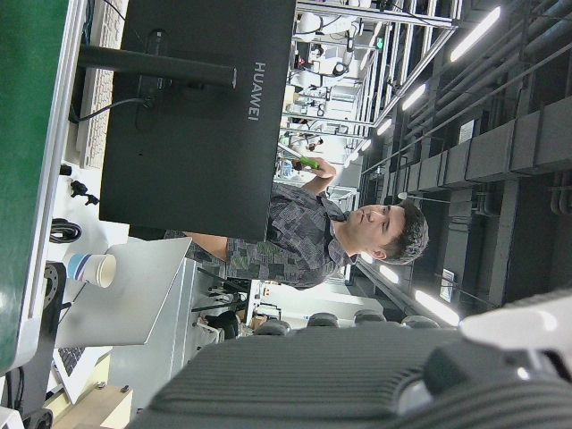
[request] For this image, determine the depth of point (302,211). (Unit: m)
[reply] 1.19 metres.
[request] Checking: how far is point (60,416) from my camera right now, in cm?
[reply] 90 centimetres.
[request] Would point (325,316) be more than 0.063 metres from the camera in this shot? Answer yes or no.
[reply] Yes.
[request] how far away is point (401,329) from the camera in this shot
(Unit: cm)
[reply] 11 centimetres.
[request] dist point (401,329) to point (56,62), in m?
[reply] 0.31 metres.
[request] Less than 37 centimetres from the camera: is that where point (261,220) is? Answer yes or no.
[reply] No.
